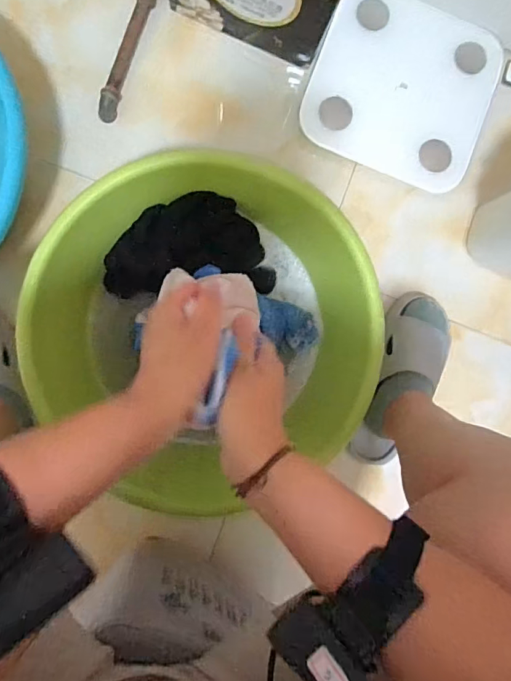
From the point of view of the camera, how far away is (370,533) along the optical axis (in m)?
0.30

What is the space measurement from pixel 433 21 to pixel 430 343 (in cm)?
53.6

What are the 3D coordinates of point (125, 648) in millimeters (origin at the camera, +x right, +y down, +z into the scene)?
(-129, 301, 484)

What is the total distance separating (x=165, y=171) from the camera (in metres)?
0.58

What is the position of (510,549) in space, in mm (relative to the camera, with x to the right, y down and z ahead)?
(166, 134, 319)

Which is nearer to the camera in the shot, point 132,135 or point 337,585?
point 337,585

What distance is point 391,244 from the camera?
2.541 feet

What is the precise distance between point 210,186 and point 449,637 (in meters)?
0.54

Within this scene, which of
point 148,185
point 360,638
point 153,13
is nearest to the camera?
point 360,638

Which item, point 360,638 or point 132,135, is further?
point 132,135

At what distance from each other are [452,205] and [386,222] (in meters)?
0.11

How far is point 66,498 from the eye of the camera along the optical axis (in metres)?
0.29

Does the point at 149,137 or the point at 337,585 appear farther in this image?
the point at 149,137

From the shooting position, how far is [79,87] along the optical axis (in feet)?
2.23

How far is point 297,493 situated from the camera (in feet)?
1.00

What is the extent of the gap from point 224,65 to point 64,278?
1.463 ft

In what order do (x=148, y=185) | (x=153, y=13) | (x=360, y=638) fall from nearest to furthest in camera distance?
(x=360, y=638) → (x=148, y=185) → (x=153, y=13)

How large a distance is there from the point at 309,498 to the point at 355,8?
77.1 centimetres

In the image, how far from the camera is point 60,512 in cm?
28.6

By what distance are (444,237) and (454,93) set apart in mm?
238

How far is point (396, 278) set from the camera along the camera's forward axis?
78.7 cm

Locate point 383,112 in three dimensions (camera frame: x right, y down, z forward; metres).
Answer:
(0.211, -0.379, 0.739)

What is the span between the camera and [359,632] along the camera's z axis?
28.9 cm
